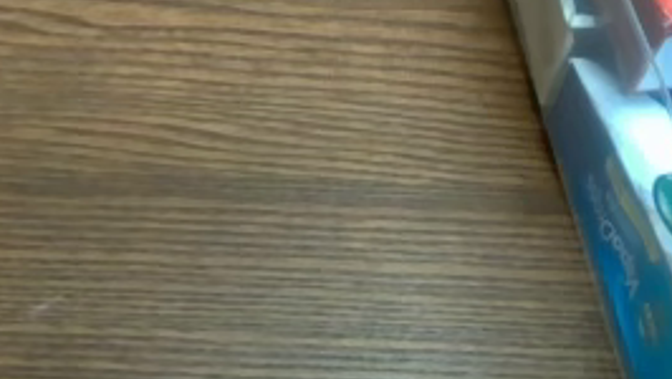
1. Can you tell how far the spot at (72, 82) is from the camera?
Approx. 25 centimetres.
2. Which is closest to the camera between the spot at (223, 3) and the spot at (423, 372)?
The spot at (423, 372).
3. the spot at (610, 51) further from lens than the spot at (418, 31)
No.
